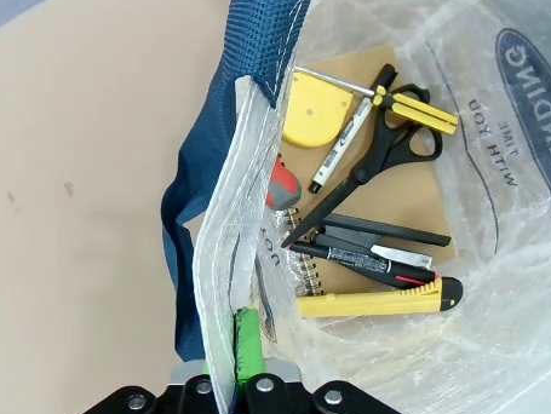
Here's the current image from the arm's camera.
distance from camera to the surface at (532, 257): 30.7 cm
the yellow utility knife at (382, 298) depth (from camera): 35.0 cm
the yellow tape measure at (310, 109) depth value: 34.9 cm
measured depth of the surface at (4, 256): 35.2 cm
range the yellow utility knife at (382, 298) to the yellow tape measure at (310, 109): 16.5 cm
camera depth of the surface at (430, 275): 34.6 cm
